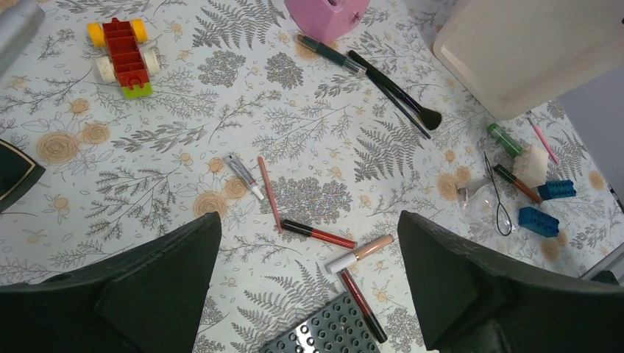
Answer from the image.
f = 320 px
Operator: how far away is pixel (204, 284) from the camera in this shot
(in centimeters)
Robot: 12.8 cm
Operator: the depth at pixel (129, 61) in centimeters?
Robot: 37.5 cm
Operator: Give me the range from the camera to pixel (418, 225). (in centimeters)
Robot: 12.1 cm
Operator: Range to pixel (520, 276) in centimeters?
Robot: 7.2 cm
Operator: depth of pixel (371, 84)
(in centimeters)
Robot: 52.0 cm
